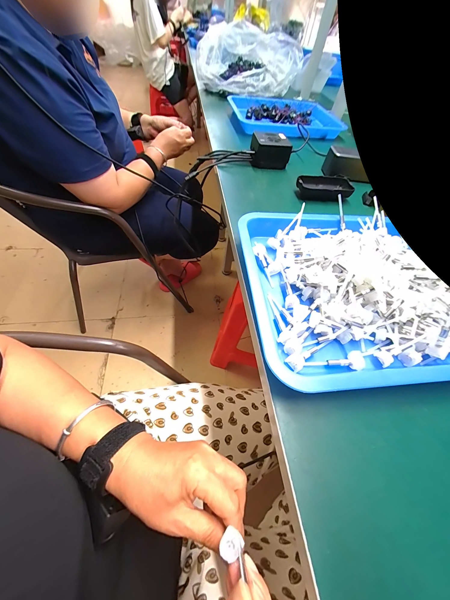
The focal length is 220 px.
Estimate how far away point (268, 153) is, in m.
0.474
